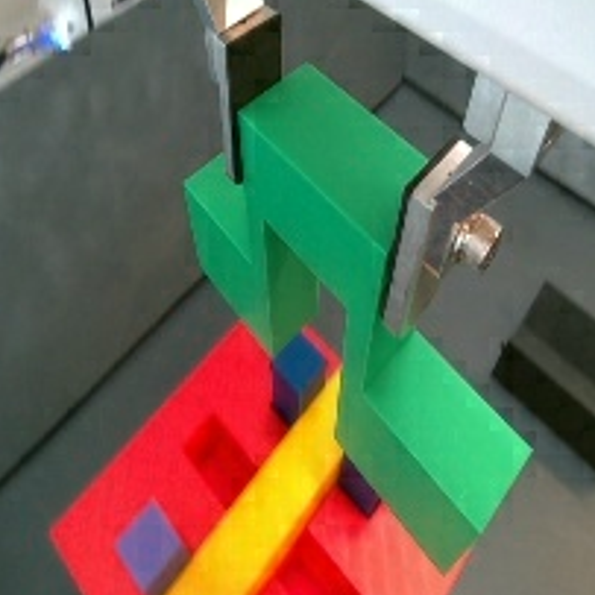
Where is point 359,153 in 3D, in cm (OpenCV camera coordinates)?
(2.0, -3.5, 15.1)

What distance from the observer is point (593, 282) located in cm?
49.7

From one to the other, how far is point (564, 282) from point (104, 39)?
504 mm

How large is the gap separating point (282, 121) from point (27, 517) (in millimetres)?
371

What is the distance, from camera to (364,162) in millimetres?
149

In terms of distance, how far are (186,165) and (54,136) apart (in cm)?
12.4

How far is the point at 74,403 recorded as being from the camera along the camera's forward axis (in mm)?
426

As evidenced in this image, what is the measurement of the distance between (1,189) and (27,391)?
0.440ft

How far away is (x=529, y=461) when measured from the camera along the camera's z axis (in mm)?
406

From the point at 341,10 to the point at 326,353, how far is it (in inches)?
14.17

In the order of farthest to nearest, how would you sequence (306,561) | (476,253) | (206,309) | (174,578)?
(206,309) > (306,561) > (174,578) > (476,253)

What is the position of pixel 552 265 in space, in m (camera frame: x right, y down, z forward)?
(0.282, -0.027, 0.508)

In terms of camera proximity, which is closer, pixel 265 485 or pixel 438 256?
pixel 438 256

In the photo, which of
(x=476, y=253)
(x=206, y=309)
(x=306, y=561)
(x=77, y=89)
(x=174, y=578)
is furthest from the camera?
(x=206, y=309)

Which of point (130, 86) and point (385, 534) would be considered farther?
point (130, 86)

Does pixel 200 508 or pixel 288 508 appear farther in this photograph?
pixel 200 508

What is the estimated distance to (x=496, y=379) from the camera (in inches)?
17.45

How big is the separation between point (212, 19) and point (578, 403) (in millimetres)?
377

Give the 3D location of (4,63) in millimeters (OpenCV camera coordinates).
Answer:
(-381, -229, 595)

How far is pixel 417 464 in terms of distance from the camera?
0.167 m

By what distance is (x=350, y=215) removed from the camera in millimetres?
138

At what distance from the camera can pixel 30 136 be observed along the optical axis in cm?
40.2

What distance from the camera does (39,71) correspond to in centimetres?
40.3
